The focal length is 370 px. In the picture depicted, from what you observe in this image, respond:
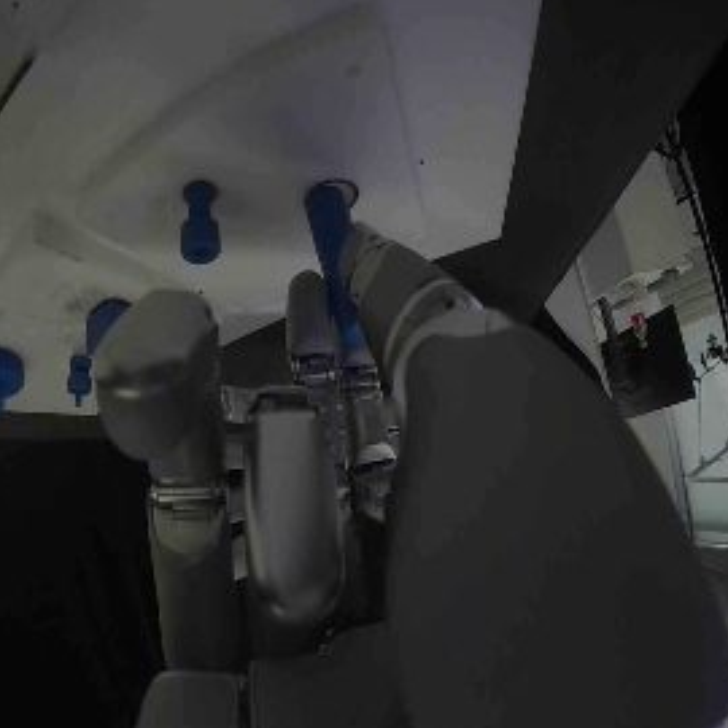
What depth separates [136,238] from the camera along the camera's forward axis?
0.427ft

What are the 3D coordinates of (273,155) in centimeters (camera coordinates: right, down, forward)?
(-3.2, -5.7, 11.7)

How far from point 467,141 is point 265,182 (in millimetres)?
81

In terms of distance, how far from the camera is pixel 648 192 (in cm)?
118.8

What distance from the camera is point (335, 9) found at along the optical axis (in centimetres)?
7.7

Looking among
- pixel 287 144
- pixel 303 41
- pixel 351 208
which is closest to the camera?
pixel 303 41

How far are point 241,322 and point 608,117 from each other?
23.0cm

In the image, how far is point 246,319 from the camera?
23.4 centimetres

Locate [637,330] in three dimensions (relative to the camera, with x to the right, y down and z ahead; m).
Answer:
(1.247, -0.150, 1.349)

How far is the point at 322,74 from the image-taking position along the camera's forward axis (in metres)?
0.09

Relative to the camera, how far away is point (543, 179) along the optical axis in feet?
0.56

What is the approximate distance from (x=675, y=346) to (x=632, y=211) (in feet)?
1.75

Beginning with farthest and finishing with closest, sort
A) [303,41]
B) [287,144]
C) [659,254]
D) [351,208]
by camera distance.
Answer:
[659,254]
[351,208]
[287,144]
[303,41]

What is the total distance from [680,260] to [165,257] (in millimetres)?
1825

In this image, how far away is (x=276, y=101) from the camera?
0.319 ft

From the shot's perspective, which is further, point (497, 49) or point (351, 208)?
point (351, 208)

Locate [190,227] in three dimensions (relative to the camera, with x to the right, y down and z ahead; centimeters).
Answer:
(-5.9, -3.6, 11.3)

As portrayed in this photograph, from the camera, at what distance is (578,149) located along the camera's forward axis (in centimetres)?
15.0

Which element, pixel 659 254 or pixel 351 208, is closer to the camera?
pixel 351 208

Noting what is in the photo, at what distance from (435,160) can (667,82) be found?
113 mm

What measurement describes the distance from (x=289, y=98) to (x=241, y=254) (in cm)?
8.0

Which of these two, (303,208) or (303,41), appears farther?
(303,208)

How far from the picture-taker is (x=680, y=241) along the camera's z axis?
3.866 feet
